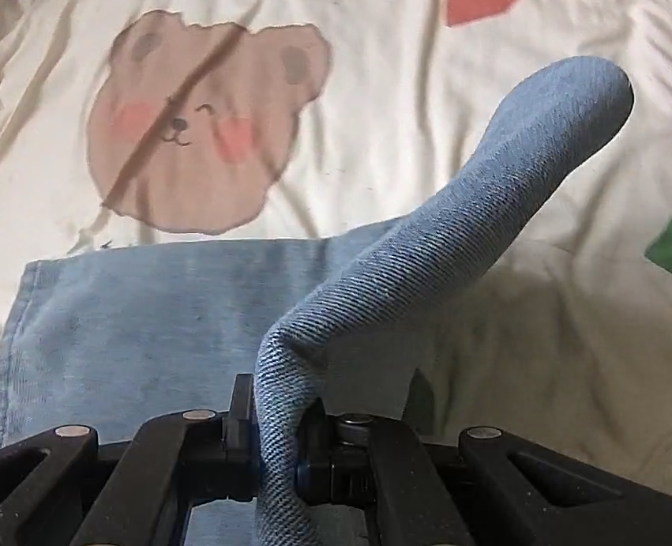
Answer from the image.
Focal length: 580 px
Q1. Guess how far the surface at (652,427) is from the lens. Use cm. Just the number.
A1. 31.3

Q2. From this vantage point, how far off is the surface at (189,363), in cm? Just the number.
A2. 36.3

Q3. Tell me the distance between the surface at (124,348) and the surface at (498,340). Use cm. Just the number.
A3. 24.3

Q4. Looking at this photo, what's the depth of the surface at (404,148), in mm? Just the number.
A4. 401

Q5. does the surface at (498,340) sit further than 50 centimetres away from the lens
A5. No

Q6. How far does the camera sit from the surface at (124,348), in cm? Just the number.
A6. 36.9

